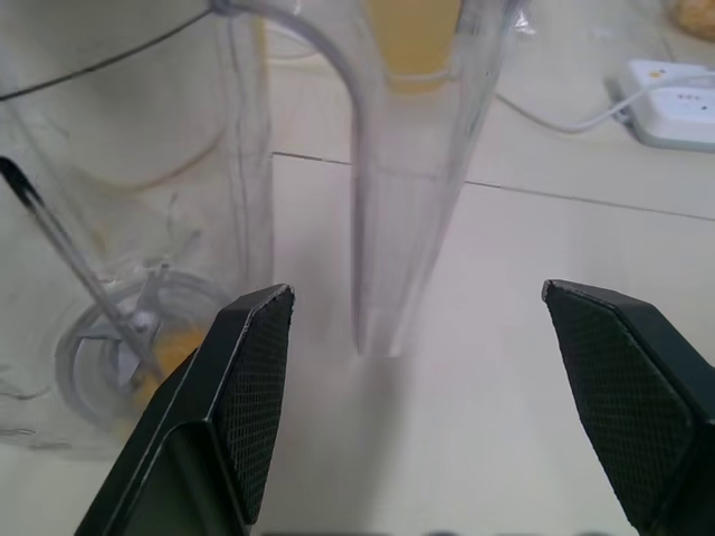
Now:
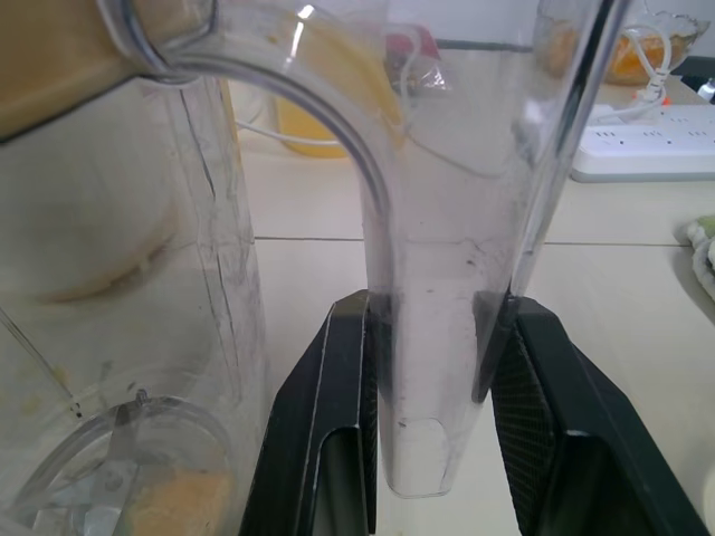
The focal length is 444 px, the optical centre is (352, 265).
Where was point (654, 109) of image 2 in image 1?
out of view
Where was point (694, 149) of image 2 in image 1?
out of view
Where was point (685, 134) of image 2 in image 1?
out of view
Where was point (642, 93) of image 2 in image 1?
out of view
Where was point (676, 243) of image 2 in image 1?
out of view
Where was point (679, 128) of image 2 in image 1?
out of view
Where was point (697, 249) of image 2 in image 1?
out of view
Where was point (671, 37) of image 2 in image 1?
out of view
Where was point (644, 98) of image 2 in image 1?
out of view
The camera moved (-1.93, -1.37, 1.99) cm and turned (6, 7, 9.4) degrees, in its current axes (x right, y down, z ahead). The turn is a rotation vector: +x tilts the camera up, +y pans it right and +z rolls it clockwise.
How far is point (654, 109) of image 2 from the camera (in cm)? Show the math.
Match in image 1: out of view, so can't triangulate
Depth by eye: about 39.5 cm
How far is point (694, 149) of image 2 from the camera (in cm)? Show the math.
Match in image 1: out of view, so can't triangulate
Depth by eye: about 35.5 cm
